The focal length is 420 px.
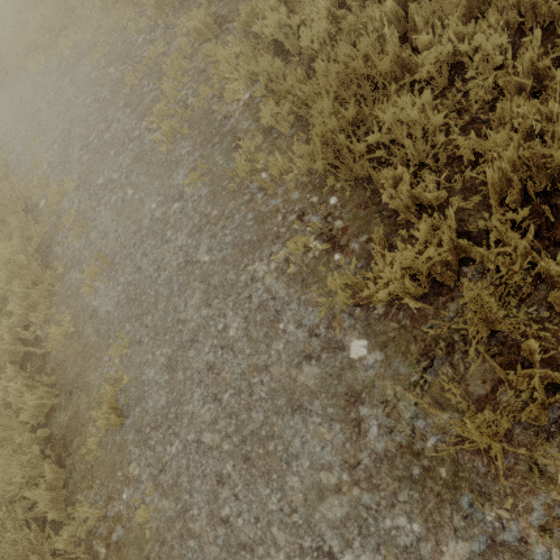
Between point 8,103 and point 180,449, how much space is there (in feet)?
40.3

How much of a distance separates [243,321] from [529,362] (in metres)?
2.33

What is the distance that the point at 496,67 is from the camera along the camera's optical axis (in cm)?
342

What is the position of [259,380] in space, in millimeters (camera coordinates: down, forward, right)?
(866, 3493, -173)

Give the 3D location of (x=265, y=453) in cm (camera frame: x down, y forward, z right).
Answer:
(137, 317, -11)

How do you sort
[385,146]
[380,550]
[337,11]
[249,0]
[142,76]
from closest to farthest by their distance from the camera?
[380,550] < [385,146] < [337,11] < [249,0] < [142,76]

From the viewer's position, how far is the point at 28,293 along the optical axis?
6297 millimetres

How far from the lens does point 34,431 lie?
16.8ft

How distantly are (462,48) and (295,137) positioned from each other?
1.67 metres

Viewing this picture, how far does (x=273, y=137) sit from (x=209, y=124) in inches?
50.7

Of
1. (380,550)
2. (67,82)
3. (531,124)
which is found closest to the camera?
(380,550)

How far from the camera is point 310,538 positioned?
8.90ft

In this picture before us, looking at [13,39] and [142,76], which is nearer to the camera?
[142,76]

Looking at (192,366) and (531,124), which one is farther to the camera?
(192,366)

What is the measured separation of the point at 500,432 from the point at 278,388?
5.46 ft

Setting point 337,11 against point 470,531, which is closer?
point 470,531

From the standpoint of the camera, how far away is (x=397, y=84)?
352 centimetres

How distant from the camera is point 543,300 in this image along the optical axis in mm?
2514

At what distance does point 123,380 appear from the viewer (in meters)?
4.53

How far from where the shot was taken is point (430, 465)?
249cm

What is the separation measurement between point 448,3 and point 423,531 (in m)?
3.96

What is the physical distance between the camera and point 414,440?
8.52 ft

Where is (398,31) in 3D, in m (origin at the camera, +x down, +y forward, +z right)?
(-2.35, 4.17, 1.15)
